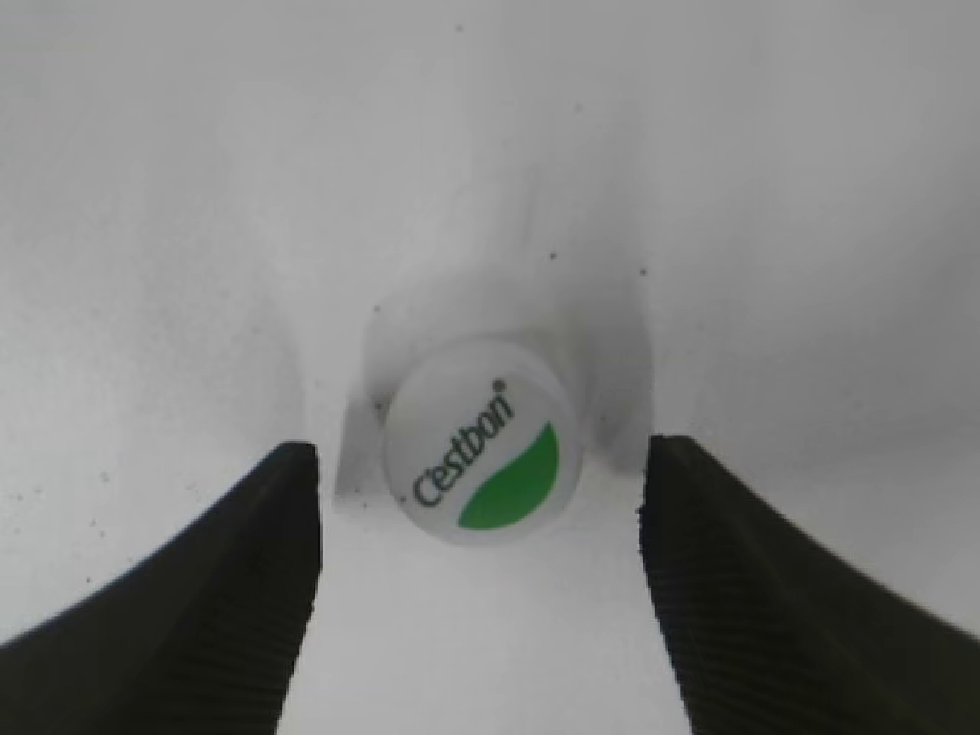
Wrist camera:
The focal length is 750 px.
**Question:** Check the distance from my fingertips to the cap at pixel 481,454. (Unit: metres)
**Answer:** 0.017

